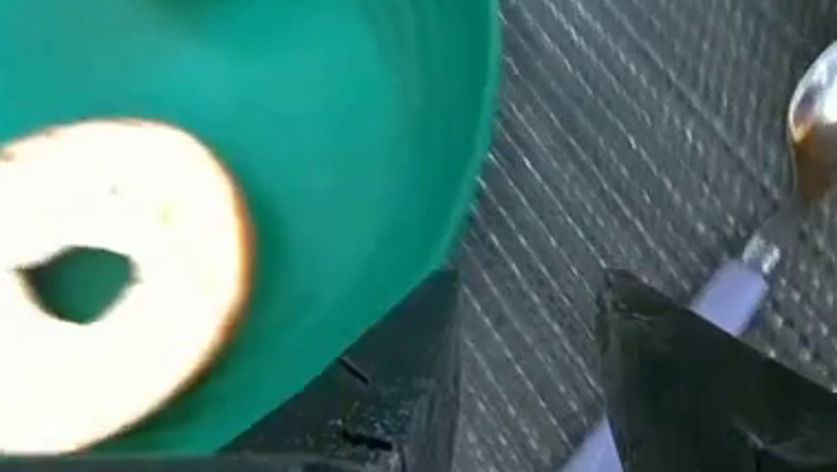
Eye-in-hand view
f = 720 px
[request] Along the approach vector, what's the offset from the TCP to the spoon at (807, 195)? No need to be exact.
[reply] 9 cm
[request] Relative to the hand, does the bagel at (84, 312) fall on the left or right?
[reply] left
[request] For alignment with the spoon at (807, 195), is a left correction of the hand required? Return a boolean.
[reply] false
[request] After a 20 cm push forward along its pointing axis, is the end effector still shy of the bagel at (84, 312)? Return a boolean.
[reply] false
